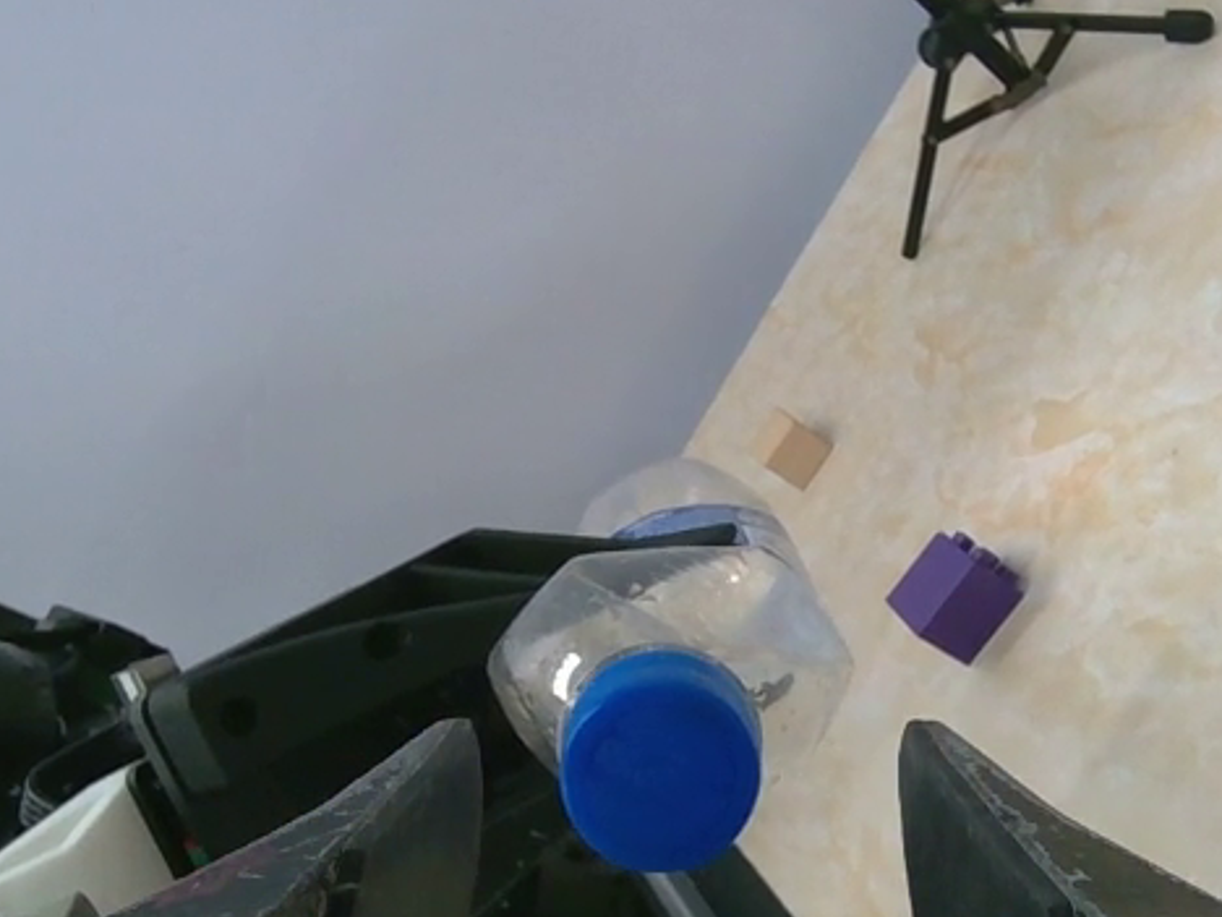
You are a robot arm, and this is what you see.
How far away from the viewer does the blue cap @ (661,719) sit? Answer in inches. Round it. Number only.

6

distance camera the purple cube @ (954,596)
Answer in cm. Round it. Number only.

45

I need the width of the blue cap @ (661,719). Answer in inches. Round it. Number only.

1

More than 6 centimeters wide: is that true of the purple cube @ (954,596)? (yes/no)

No

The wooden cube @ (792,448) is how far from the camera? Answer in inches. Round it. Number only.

25

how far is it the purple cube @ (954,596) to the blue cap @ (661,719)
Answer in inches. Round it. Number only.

12

